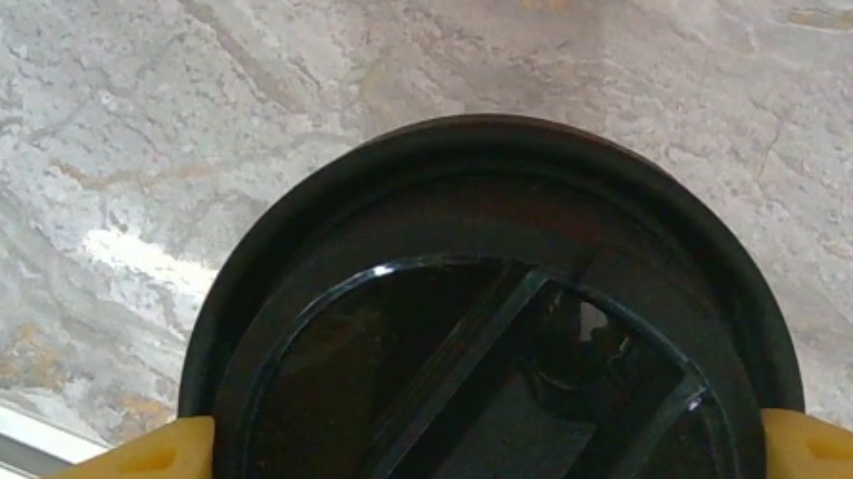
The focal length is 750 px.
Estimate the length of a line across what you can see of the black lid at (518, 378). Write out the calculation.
Actual size: about 8.3 cm
Edge pixels: (184, 378), (798, 378)
Size in the image = 798 - 184 = 614 px
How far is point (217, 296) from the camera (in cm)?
10.2
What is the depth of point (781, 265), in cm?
21.3
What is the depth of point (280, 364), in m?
0.091
